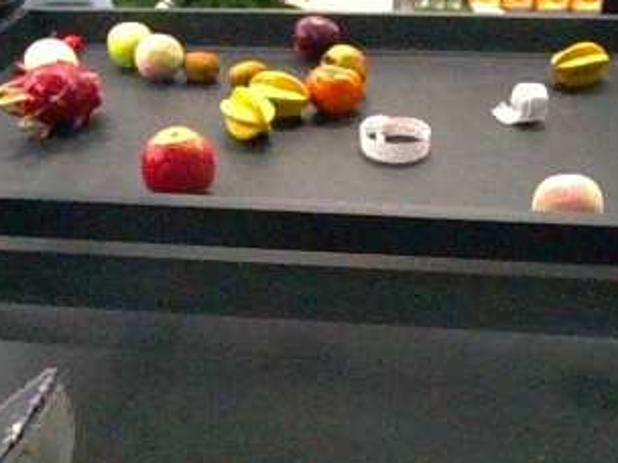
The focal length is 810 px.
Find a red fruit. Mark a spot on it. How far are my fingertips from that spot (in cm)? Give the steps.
Where the fingertips would meet: at (381, 388), depth ≈ 10.0 cm
Red fruit: at (57, 94), depth ≈ 115.7 cm
Ahead = object depth - fingertip depth = 115.7 - 10.0 = 105.7 cm
Right of the fingertips ≈ -37.9 cm
Down from the fingertips ≈ -18.3 cm
Distance = √(ahead² + right² + down²) = √(105.7² + (-37.9)² + (-18.3)²) = 113.8 cm
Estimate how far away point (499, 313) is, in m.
0.79
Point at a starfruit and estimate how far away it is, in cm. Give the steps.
Location: (576, 65)
Opposite edges: (556, 78), (607, 53)
Size in pixels = √((607 - 556)² + (78 - 53)²) = 57 px
Actual size ≈ 9.2 cm
Depth = focal length × actual size / size in pixels = 810 × 9.2 / 57 = 130.7 cm
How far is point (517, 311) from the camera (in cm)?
78.5
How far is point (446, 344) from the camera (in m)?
0.78
